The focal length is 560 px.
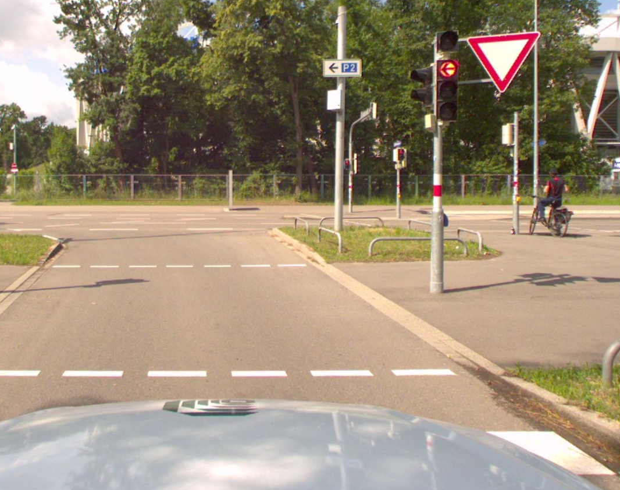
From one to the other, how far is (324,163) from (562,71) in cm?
2186

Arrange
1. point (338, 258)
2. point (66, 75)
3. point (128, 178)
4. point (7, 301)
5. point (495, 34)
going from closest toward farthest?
point (7, 301)
point (495, 34)
point (338, 258)
point (66, 75)
point (128, 178)

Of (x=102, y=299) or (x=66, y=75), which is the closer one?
(x=102, y=299)

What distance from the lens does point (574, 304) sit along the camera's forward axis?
301 inches

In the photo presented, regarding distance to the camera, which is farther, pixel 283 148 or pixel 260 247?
pixel 283 148

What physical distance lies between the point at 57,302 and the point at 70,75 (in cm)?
3748

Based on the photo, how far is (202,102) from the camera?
4436 cm

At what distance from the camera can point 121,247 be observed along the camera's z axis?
12.6 meters

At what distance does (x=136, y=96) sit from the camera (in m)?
40.5

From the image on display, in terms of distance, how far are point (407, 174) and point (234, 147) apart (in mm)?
14295

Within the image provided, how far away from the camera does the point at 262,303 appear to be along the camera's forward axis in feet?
24.0

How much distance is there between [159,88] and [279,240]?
29.0 m

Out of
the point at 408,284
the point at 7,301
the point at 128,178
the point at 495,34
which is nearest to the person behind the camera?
the point at 7,301

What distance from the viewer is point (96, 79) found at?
127 feet

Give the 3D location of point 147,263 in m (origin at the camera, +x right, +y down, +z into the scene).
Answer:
(-3.15, 0.36, 10.46)

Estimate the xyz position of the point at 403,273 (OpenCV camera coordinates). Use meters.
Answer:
(1.40, 0.43, 9.72)

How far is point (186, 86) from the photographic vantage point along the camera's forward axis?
40.4m

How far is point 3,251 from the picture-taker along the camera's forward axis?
34.5 feet

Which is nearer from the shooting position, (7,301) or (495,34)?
(7,301)

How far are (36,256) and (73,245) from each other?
2764mm

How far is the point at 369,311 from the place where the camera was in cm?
720

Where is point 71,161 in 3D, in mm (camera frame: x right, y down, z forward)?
(-17963, -6082, 39497)

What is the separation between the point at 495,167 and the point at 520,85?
6.38 m
